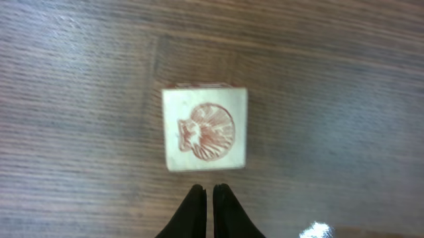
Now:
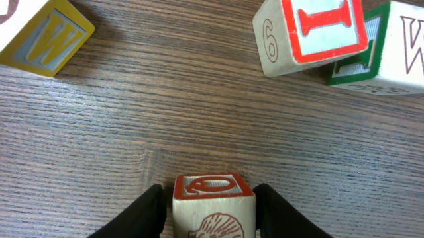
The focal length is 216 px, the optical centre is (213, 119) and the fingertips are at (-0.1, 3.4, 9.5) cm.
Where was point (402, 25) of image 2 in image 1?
out of view
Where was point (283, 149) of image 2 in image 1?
[293, 38]
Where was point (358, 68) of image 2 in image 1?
out of view
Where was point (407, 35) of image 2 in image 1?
out of view
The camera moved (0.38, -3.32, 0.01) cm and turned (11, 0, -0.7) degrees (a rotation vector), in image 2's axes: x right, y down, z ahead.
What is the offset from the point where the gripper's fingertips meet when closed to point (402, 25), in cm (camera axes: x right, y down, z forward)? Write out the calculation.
Same point in image 1: out of view, so can't triangulate
Depth by eye: about 8.0 cm
Right of the camera = (x - centre x) * depth / focal length = (402 - 213) * 8.0 / 216 = 7.0 cm
Down from the camera = (y - centre y) * depth / focal length = (25 - 119) * 8.0 / 216 = -3.5 cm
Offset = (right, down, depth) - fingertips = (7.0, -3.5, 8.0) - (-0.1, 3.4, 9.5) = (7.1, -6.9, -1.5) cm
Is that point where the fingertips would close? no
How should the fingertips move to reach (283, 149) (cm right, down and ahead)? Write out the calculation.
Same point in image 1: (293, 38)
Lens distortion: small
With the camera's turn undone = (293, 38) rotated by (-11, 0, 0.7) degrees = (290, 84)
Parallax in y = 84 - 149 = -65 px
Pixels from centre = 84 - 119 = -35 px
Depth = (focal length * move down - pixels from centre * move ahead) / parallax = (216 * (-3.32) - (-35) * 0.01) / (-65) = (-717.12 - (-0.35)) / (-65) = -716.77 / (-65) = 11.0 cm
Right of the camera = (x - centre x) * depth / focal length = (283 - 213) * 11.0 / 216 = 3.6 cm
Down from the camera = (y - centre y) * depth / focal length = (149 - 119) * 11.0 / 216 = 1.5 cm
Offset = (right, down, depth) - fingertips = (3.6, 1.5, 11.0) - (-0.1, 3.4, 9.5) = (3.7, -1.9, 1.5) cm
Is that point where the fingertips would close? no
